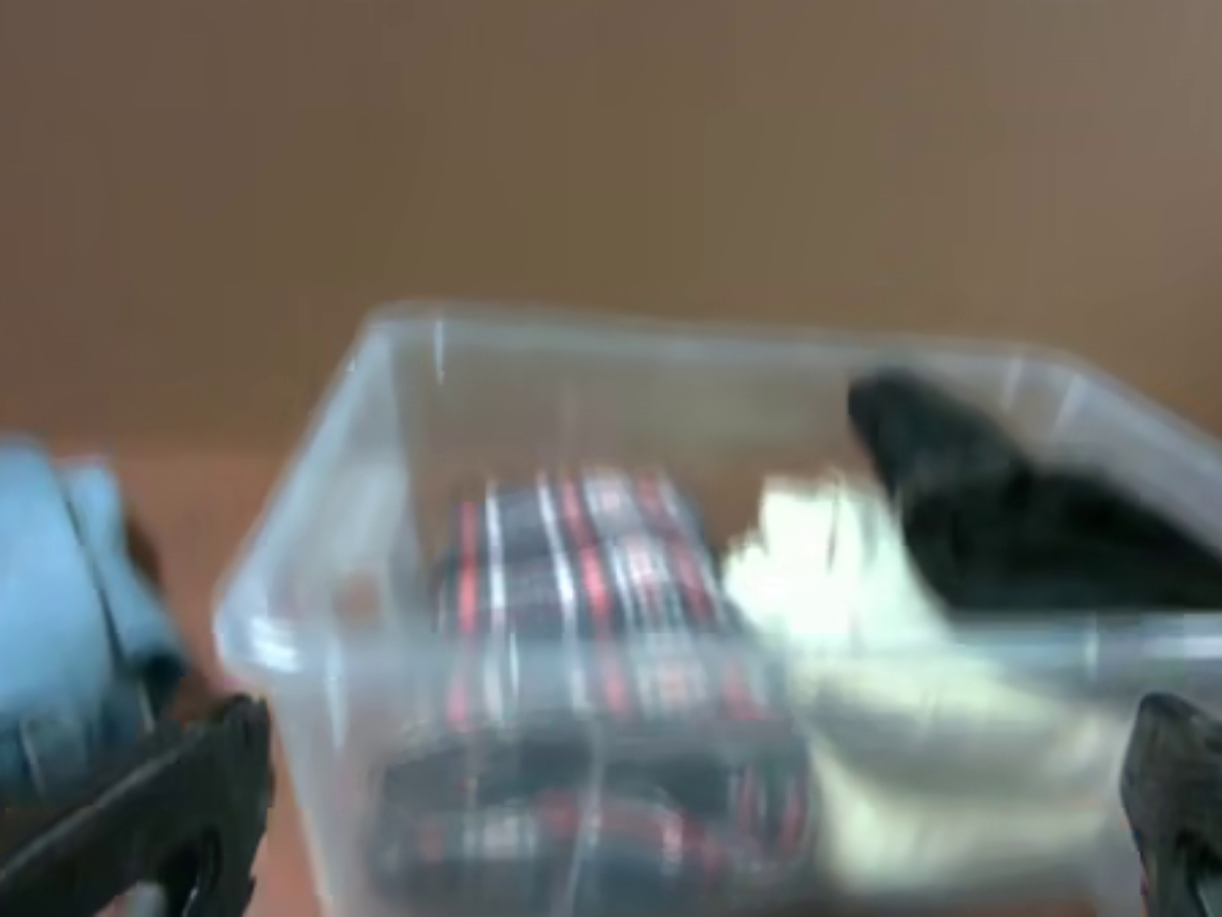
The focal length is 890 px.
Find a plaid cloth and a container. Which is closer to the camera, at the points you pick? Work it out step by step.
Plaid cloth: pixel (604, 792), depth ~ 24.9 cm
Container: pixel (481, 397), depth ~ 46.1 cm
Compare the depths: 24.9 < 46.1
Closer: plaid cloth
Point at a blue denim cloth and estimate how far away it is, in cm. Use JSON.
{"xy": [9, 667], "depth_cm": 28.7}
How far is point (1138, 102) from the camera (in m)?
0.61
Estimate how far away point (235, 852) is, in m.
0.09
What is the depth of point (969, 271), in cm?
64.7
